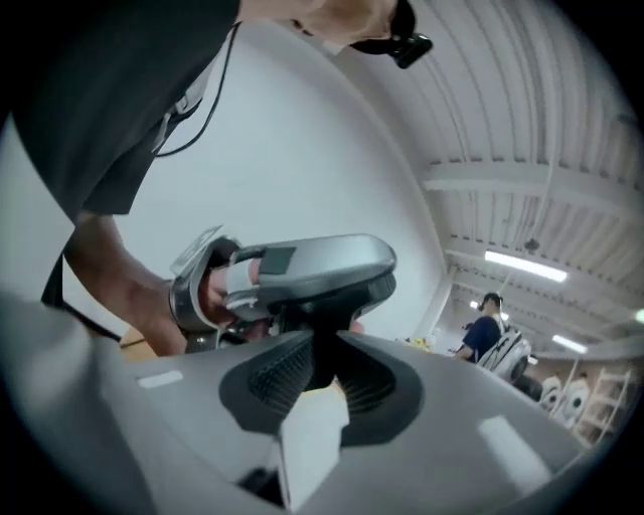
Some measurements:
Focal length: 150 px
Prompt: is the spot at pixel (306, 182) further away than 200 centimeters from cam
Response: No.

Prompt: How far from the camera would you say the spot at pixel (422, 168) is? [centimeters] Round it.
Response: 149 centimeters.

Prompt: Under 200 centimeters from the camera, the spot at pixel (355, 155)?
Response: Yes.

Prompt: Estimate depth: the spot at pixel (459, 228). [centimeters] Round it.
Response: 214 centimeters.

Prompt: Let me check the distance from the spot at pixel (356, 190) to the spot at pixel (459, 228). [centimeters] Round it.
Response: 232 centimeters.

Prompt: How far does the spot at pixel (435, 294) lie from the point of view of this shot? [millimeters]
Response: 3304 millimeters.

